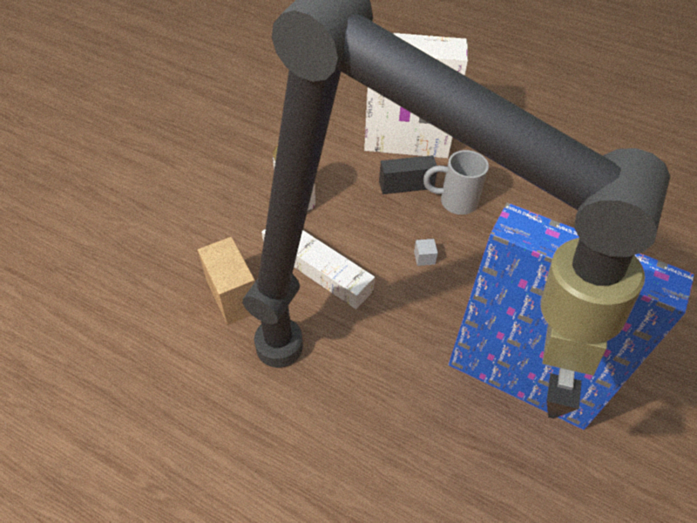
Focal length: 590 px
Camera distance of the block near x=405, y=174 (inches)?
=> Roughly 40.7 inches.
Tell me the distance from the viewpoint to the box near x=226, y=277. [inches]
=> Roughly 33.2 inches.
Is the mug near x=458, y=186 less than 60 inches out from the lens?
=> Yes.
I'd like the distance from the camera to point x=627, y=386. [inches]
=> Roughly 33.2 inches.
